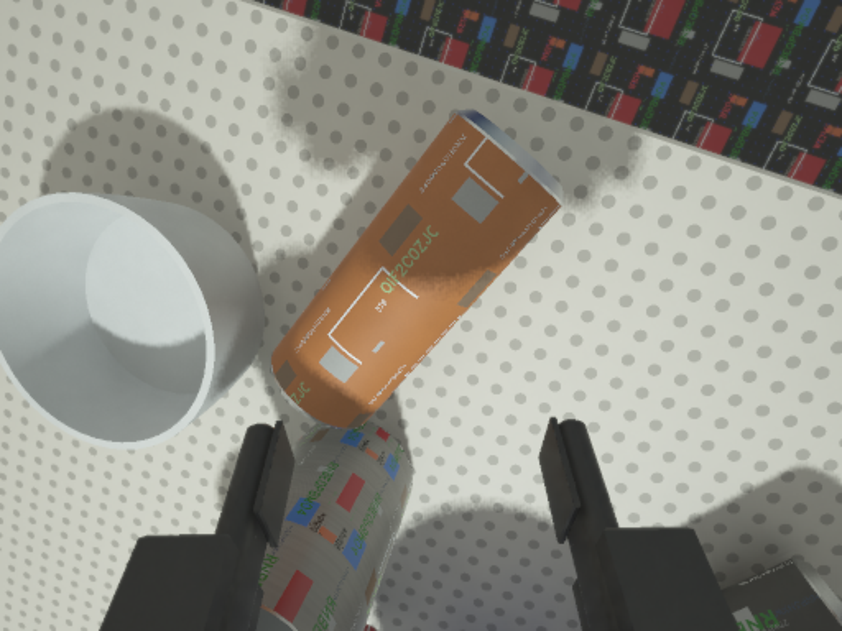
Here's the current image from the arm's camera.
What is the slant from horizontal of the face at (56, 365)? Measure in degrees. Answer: approximately 86 degrees
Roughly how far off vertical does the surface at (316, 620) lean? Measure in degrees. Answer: approximately 0 degrees
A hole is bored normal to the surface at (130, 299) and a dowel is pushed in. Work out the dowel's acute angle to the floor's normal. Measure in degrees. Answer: approximately 0 degrees
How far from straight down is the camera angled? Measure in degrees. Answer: approximately 18 degrees
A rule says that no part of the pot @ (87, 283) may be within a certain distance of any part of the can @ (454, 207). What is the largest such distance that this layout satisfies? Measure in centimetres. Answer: approximately 1.8 centimeters
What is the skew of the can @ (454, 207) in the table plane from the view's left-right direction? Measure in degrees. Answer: approximately 51 degrees
